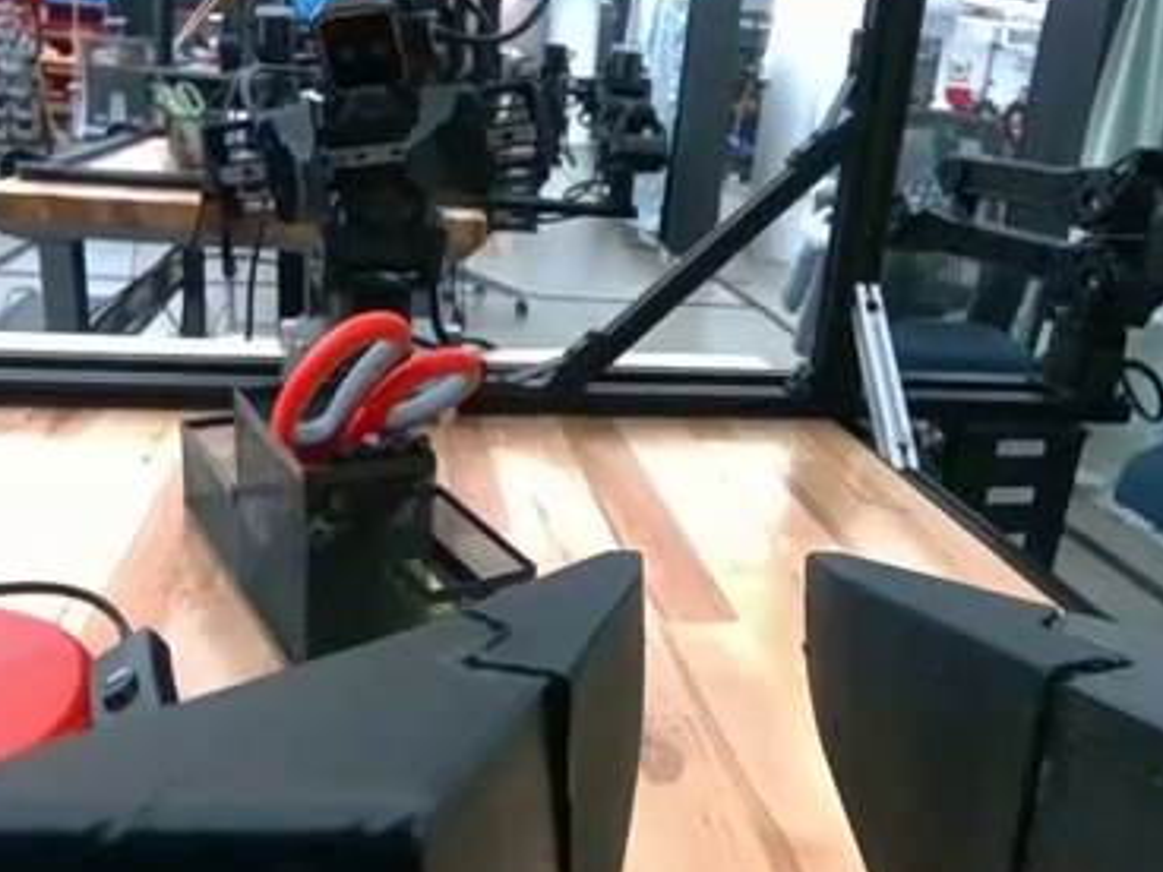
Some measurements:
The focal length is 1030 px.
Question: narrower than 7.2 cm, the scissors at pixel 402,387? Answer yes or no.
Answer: yes

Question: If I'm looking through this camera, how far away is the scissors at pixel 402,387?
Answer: Relative to the camera, the scissors at pixel 402,387 sits at a depth of 40 cm.

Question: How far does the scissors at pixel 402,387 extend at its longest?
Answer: In real life, the scissors at pixel 402,387 is about 7 cm long.

